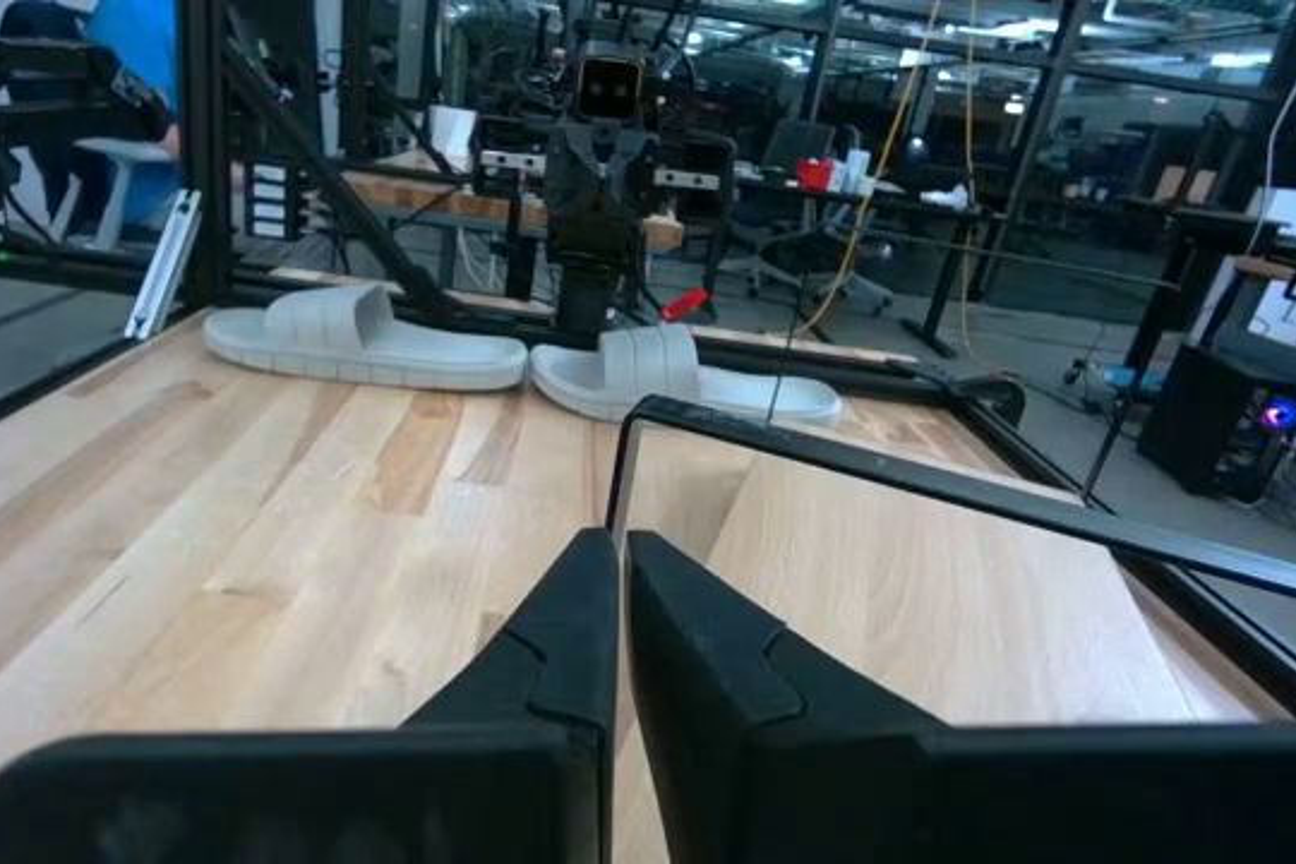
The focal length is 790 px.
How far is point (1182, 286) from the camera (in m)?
3.593
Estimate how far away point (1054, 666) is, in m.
0.330
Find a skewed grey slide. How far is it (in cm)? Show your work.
Location: (330, 334)
Edges: (210, 319), (523, 347)
Size in pixels = sqrt((523 - 210)**2 + (347 - 319)**2) = 314 px
True size ~ 26.4 cm
Depth = focal length * true size / size in pixels = 790 * 26.4 / 314 = 66.4 cm
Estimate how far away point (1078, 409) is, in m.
3.682
